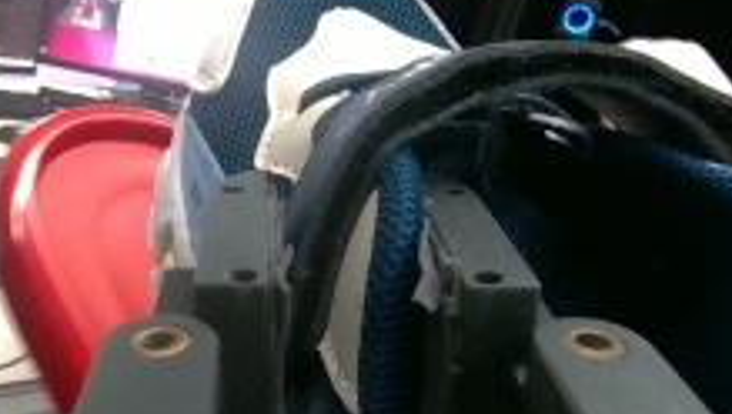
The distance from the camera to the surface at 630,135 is 4.3 in.
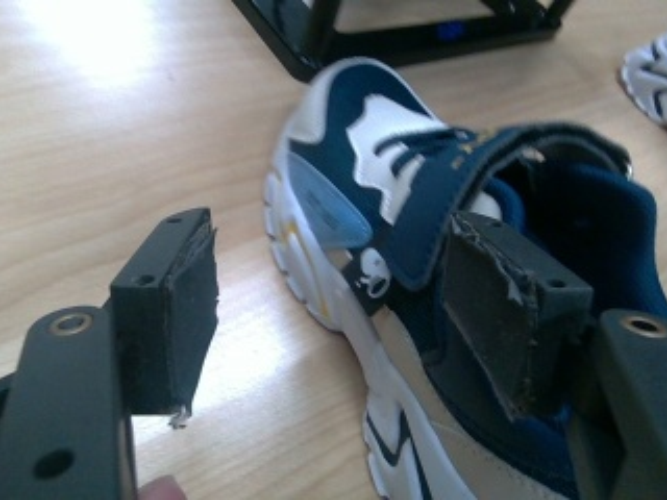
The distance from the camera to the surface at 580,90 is 14.2 in.
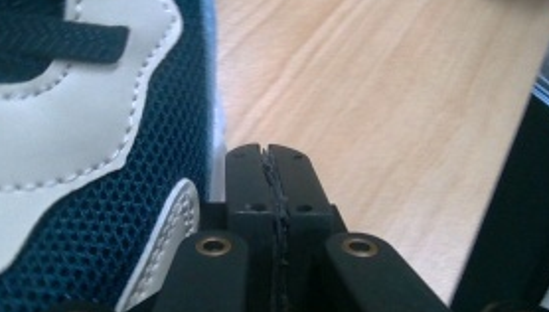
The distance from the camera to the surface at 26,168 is 3.6 in.
